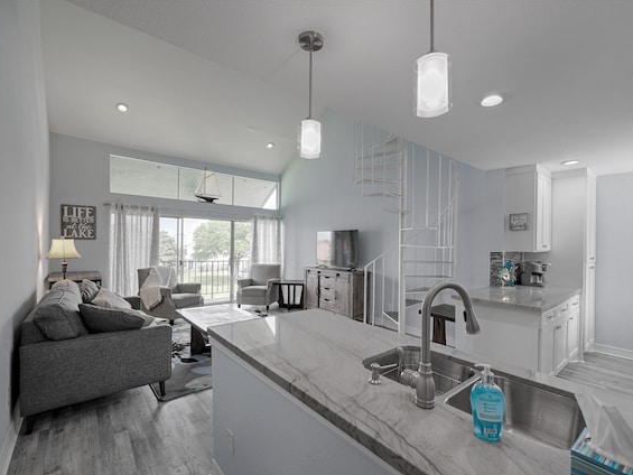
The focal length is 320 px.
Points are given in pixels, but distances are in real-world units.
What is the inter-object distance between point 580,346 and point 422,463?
4092 mm

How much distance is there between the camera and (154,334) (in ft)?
8.78

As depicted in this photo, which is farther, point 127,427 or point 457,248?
point 457,248

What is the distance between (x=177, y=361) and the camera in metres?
3.53

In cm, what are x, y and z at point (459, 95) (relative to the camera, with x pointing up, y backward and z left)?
(87, -190, -88)

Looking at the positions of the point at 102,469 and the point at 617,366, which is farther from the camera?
the point at 617,366

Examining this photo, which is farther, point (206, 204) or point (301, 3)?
point (206, 204)

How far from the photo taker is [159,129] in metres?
5.61

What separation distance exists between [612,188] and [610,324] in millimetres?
1656

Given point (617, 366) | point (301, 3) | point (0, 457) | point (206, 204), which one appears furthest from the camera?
point (206, 204)

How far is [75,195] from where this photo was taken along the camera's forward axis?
5.32 metres

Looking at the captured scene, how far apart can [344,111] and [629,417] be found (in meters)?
2.07

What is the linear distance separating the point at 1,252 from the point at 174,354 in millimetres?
2261

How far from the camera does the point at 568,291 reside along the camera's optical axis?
10.8 feet

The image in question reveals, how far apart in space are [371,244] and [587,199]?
116 inches

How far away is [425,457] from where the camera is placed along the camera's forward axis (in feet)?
2.30

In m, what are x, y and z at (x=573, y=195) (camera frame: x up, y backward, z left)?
(0.50, -3.68, -3.07)

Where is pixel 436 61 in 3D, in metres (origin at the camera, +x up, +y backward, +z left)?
(0.60, -1.05, -0.41)

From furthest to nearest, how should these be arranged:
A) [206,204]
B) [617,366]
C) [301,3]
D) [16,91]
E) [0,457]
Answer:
1. [206,204]
2. [617,366]
3. [16,91]
4. [0,457]
5. [301,3]

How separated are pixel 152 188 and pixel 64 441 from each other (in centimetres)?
482

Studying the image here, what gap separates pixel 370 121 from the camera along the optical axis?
2352 mm

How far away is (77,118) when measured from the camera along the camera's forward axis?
5063 millimetres

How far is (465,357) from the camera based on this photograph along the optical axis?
4.26ft
